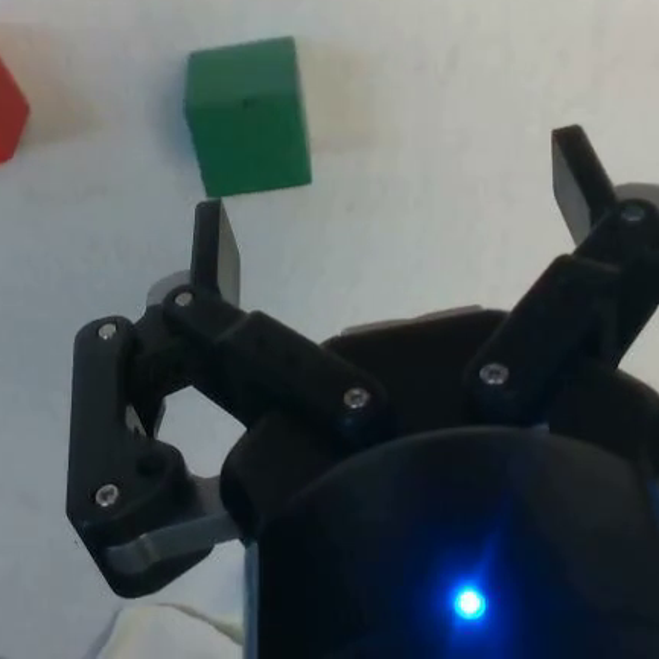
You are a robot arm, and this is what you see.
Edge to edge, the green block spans 49 mm.
